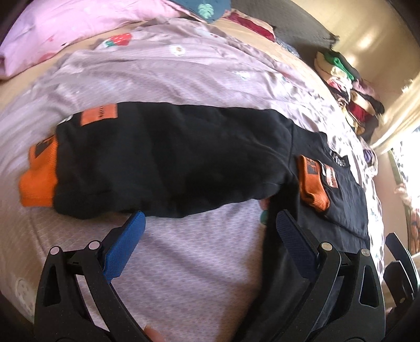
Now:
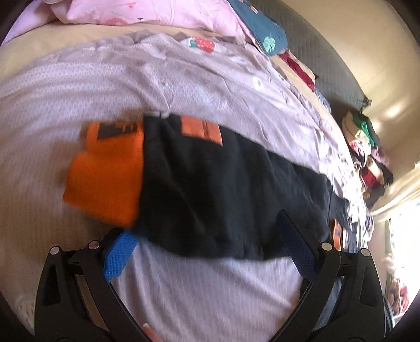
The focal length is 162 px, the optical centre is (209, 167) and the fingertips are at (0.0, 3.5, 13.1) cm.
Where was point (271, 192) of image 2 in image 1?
[181, 143]
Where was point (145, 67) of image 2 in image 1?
[59, 88]
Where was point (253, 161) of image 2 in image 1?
[156, 120]
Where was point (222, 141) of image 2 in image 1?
[118, 115]
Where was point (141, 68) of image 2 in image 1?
[56, 90]
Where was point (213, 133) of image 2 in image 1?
[107, 112]
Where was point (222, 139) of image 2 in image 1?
[118, 113]
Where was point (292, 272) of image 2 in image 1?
[238, 227]
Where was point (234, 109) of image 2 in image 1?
[139, 83]
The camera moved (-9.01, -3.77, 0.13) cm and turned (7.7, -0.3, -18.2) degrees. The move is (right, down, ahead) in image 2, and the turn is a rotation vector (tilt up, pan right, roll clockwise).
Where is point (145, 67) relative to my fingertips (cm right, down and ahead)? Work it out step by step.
In image 1: (59, 88)
Lens distortion: too large to triangulate
Depth by eye ≈ 14.6 cm
Right of the camera ≈ -7.2 cm
Down from the camera ≈ -11.3 cm
From the fingertips = (right, down, depth) − fingertips = (-7.2, -11.3, 14.6) − (0.0, 3.5, 13.1) = (-7.2, -14.8, 1.5) cm
Would closing now pinch that exact spot? no
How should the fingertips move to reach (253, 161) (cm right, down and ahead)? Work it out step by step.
In image 1: (156, 120)
Lens distortion: small
Corrected for the turn = (156, 120) rotated by (-7.7, 0.3, 18.2) degrees = (172, 129)
Parallax in x = 172 − 253 = -81 px
Pixels from centre = 172 − 209 = -37 px
Depth = (focal length × move right − pixels from centre × move ahead) / parallax = (162 × (-9.01) − (-37) × 0.13) / (-81) = (-1459.62 − (-4.81)) / (-81) = -1454.81 / (-81) = 18.0 cm
Right of the camera = (x − centre x) × depth / focal length = (253 − 209) × 18.0 / 162 = 4.9 cm
Down from the camera = (y − centre y) × depth / focal length = (161 − 167) × 18.0 / 162 = -0.7 cm
From the fingertips = (right, down, depth) − fingertips = (4.9, -0.7, 18.0) − (0.0, 3.5, 13.1) = (4.9, -4.2, 4.9) cm
Would closing now pinch that exact spot? no
